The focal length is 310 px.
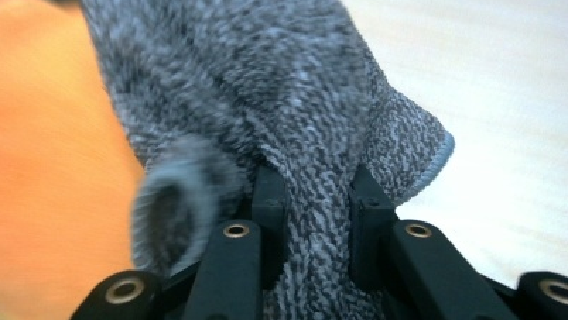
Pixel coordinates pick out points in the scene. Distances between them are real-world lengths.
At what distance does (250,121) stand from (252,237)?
0.035 m

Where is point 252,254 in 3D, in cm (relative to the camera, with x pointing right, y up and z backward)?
(-0.6, -1.9, -6.2)

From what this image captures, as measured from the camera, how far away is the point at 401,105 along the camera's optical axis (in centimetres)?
14.2

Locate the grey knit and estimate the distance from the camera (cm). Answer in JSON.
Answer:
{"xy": [264, 85], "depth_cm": 8.6}

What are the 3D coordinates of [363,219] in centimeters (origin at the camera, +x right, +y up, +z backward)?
(1.9, -1.4, -7.4)

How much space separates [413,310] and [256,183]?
0.152 ft

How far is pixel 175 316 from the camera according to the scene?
0.061 metres

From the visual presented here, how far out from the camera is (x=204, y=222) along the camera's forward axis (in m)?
0.085

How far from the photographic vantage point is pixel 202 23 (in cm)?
8.4

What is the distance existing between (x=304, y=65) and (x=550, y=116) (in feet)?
0.724

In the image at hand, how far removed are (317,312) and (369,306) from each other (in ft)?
0.047

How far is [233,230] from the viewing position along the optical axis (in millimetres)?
71

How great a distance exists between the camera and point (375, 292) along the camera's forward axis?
3.12 inches

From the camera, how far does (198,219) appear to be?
0.085 metres

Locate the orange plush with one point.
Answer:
(40,168)

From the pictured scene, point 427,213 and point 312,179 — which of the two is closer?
point 312,179

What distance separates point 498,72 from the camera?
0.236m

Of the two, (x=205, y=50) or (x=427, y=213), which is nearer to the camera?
(x=205, y=50)

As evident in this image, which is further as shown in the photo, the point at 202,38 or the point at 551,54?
the point at 551,54
